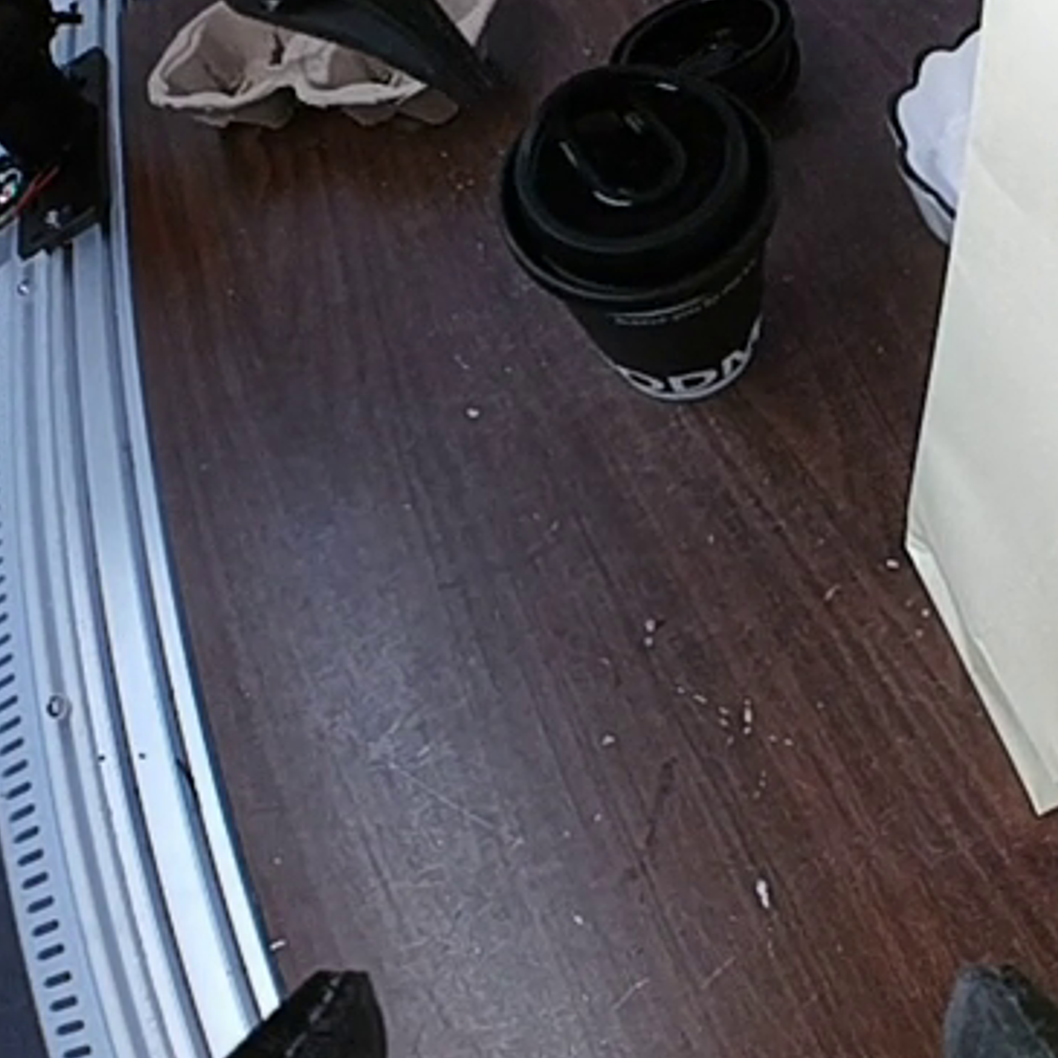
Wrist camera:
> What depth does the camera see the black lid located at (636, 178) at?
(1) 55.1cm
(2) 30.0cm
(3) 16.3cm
2
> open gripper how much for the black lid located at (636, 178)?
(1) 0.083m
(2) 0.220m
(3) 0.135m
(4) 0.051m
1
